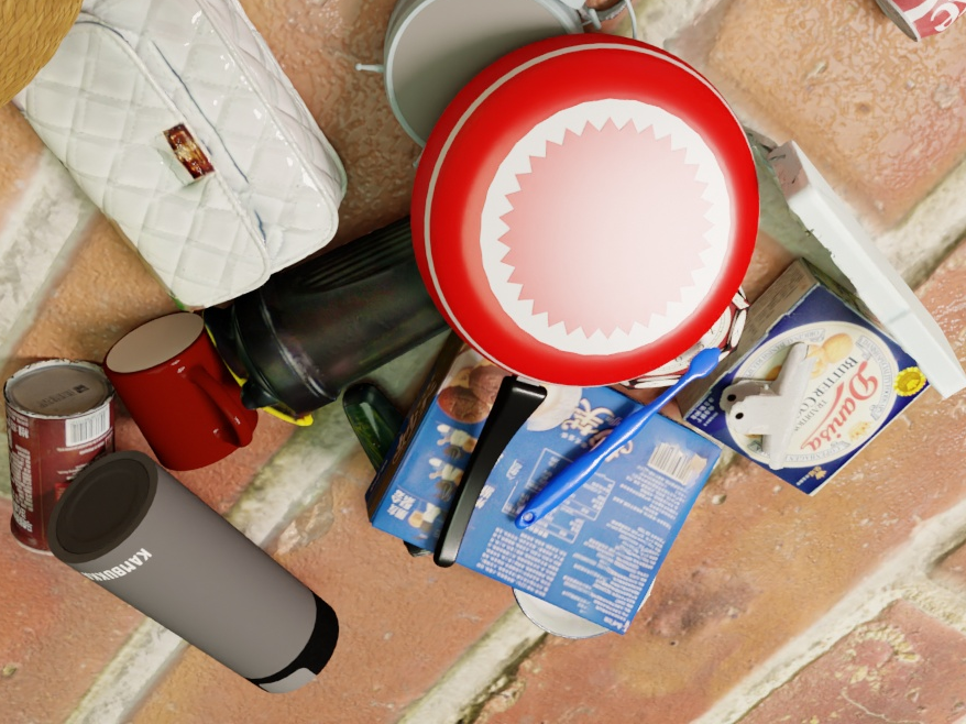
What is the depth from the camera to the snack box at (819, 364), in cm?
76.6
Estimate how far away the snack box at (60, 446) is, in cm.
70.4
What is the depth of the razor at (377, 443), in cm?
75.3
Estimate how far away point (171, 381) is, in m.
0.639
